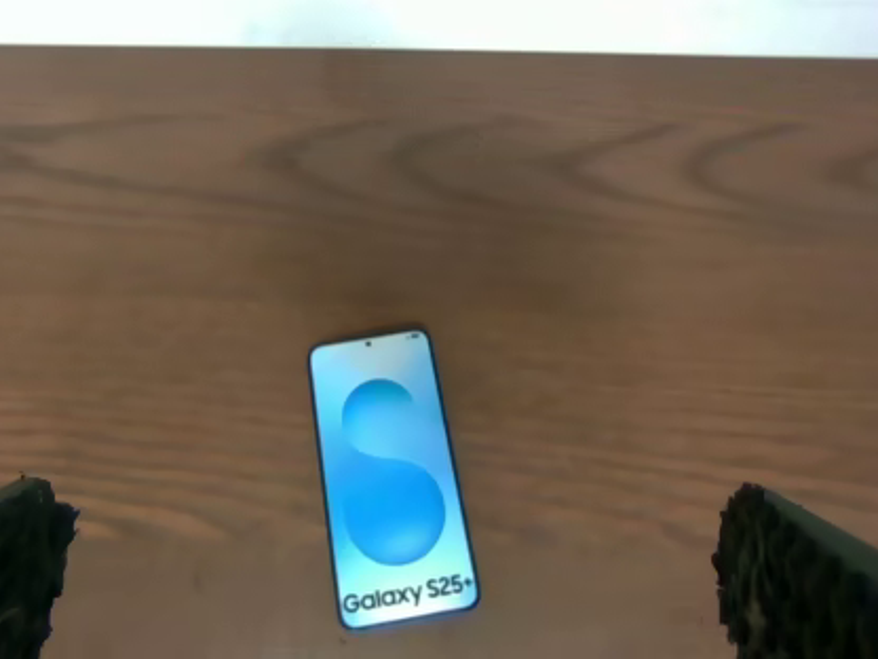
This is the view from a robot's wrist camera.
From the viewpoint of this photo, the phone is 363 mm away.
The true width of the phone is 74 mm.
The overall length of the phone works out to 156 mm.
